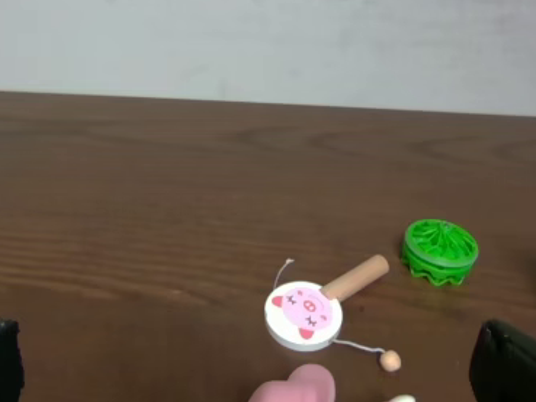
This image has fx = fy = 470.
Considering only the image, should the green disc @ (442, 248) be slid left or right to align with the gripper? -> left
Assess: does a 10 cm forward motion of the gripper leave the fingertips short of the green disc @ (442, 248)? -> yes
